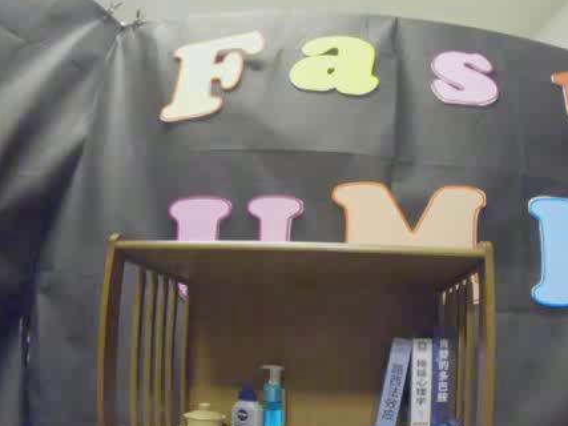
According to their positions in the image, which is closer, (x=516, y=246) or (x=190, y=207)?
(x=516, y=246)

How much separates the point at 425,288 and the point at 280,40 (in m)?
0.906

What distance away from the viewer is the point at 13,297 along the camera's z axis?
0.859 meters

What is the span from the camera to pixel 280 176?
104.5 cm

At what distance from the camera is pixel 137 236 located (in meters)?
1.029

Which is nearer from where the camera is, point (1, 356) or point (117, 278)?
point (117, 278)

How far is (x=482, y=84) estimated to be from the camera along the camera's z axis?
1.099 meters

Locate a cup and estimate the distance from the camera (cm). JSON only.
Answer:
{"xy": [204, 422], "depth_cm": 74.7}

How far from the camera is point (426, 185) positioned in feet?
3.270

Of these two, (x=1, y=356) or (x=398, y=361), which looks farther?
(x=1, y=356)

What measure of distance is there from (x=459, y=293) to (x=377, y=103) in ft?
2.087

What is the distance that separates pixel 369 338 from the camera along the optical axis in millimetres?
860

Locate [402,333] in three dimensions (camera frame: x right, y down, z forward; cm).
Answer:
(24.6, 28.6, 85.3)

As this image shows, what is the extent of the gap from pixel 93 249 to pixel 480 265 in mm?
858

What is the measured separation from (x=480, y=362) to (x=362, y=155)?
0.669 meters

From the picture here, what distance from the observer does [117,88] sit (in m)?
1.139

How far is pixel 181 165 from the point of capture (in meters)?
1.085

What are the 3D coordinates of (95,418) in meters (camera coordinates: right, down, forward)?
(-0.461, 0.493, 0.829)
